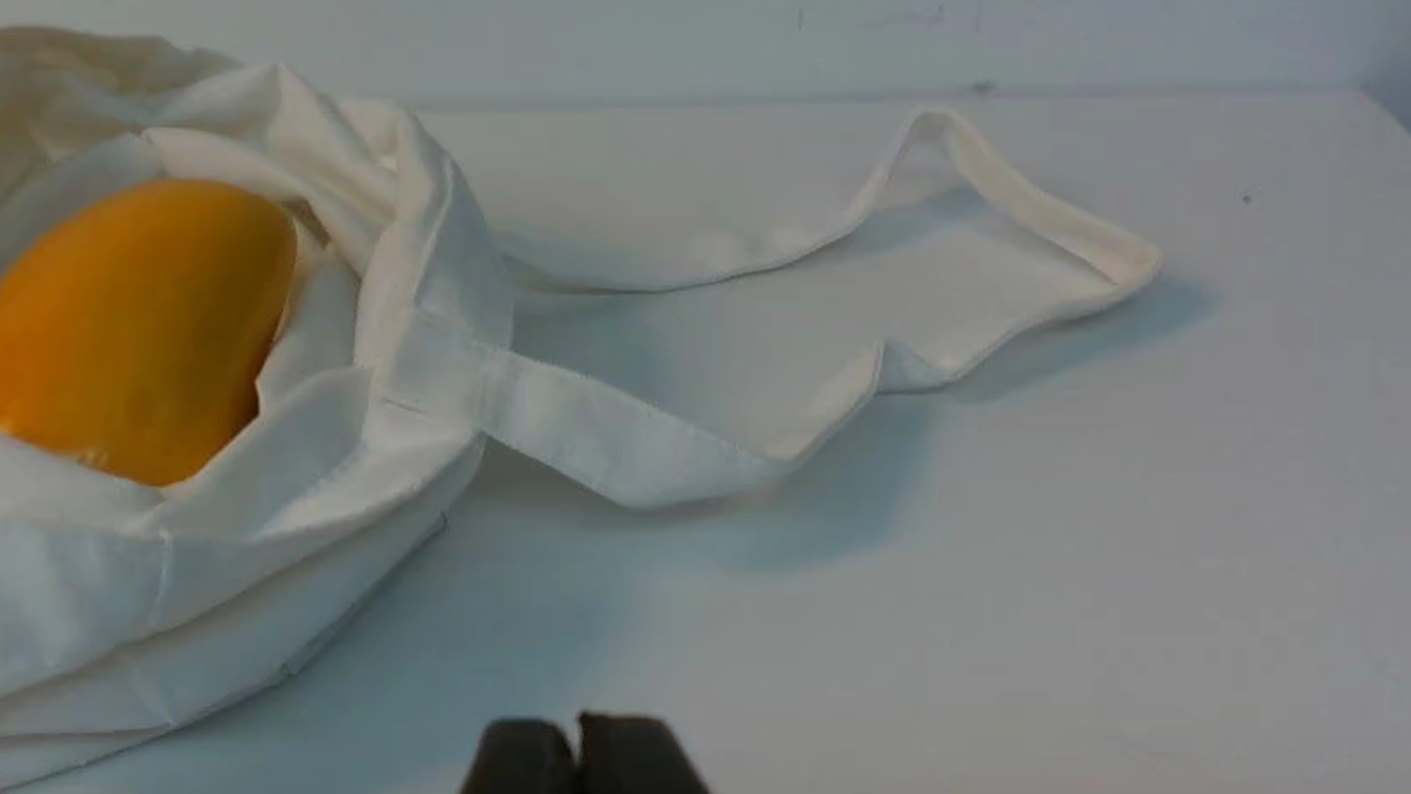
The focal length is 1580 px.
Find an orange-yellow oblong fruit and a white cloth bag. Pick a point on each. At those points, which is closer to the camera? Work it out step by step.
Orange-yellow oblong fruit: pixel (123, 327), depth: about 32.8 cm
White cloth bag: pixel (72, 590), depth: about 25.7 cm
Comparison: 25.7 < 32.8
Closer to the camera: white cloth bag
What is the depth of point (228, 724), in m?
0.318
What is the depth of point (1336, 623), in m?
0.335
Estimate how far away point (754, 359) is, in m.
0.416
